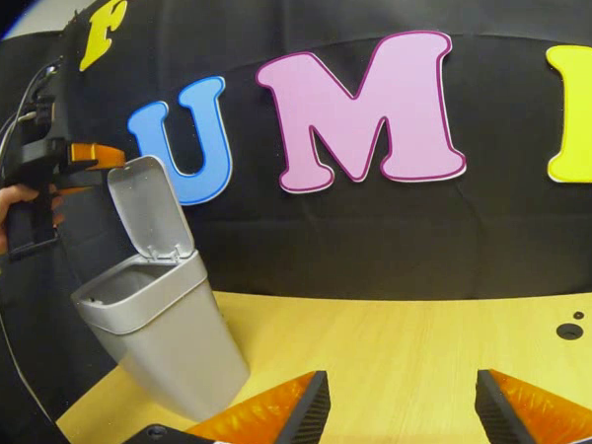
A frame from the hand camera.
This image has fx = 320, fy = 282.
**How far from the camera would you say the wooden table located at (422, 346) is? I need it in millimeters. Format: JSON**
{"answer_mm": 491}

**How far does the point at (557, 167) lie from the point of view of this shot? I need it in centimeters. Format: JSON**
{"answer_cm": 38.9}

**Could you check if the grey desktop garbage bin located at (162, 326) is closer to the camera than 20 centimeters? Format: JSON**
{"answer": false}

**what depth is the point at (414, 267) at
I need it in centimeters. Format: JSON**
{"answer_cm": 59.5}

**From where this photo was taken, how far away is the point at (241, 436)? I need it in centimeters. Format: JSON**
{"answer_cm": 8.4}

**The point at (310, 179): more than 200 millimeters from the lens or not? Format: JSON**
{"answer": true}

